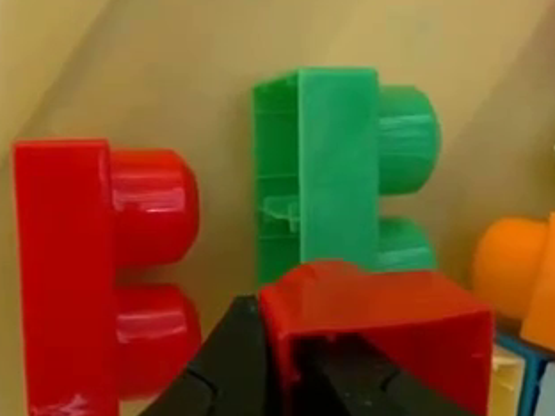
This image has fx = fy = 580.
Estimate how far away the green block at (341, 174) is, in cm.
13.1
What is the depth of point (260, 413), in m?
0.063
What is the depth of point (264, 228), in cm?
14.0
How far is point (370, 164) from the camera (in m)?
0.122
